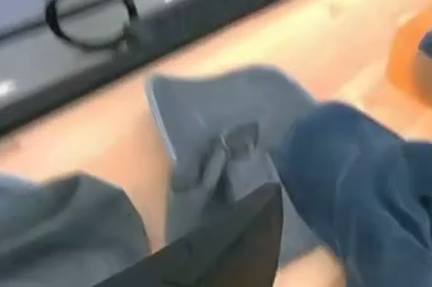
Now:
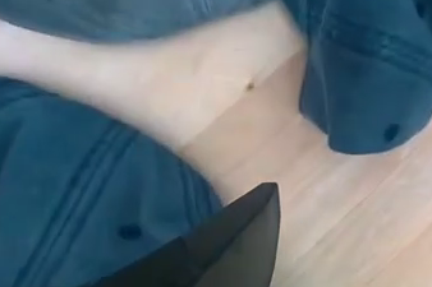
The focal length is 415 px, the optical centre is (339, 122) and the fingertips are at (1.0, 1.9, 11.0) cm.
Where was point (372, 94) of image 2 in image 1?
[388, 272]
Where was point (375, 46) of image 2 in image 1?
[381, 243]
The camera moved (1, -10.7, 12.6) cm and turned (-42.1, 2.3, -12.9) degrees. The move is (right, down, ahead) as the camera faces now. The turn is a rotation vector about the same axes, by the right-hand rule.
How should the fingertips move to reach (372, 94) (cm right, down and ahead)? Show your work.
Match in image 1: (388, 272)
Lens distortion: small
Corrected for the turn = (388, 272) rotated by (42.1, -2.3, 12.9) degrees = (372, -39)
Disparity in y = -39 - 94 = -133 px
Pixels from centre = -39 - 122 = -161 px
Depth = (focal length * move down - pixels from centre * move ahead) / disparity = (415 * (-10.7) - (-161) * 12.6) / (-133) = (-4440.5 - (-2028.6)) / (-133) = -2411.9 / (-133) = 18.1 cm
Right of the camera = (x - centre x) * depth / focal length = (372 - 339) * 18.1 / 415 = 1.4 cm
Down from the camera = (y - centre y) * depth / focal length = (94 - 122) * 18.1 / 415 = -1.2 cm
Offset = (right, down, depth) - fingertips = (1.4, -1.2, 18.1) - (1.0, 1.9, 11.0) = (0.4, -3.1, 7.1) cm
Between the fingers? no
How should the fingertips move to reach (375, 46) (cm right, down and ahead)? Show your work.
Match in image 1: (381, 243)
Lens distortion: small
Corrected for the turn = (381, 243) rotated by (42.1, -2.3, 12.9) degrees = (373, -71)
Disparity in y = -71 - 46 = -117 px
Pixels from centre = -71 - 122 = -193 px
Depth = (focal length * move down - pixels from centre * move ahead) / disparity = (415 * (-10.7) - (-193) * 12.6) / (-117) = (-4440.5 - (-2431.8)) / (-117) = -2008.7 / (-117) = 17.2 cm
Right of the camera = (x - centre x) * depth / focal length = (375 - 339) * 17.2 / 415 = 1.5 cm
Down from the camera = (y - centre y) * depth / focal length = (46 - 122) * 17.2 / 415 = -3.1 cm
Offset = (right, down, depth) - fingertips = (1.5, -3.1, 17.2) - (1.0, 1.9, 11.0) = (0.5, -5.0, 6.2) cm
Between the fingers? no
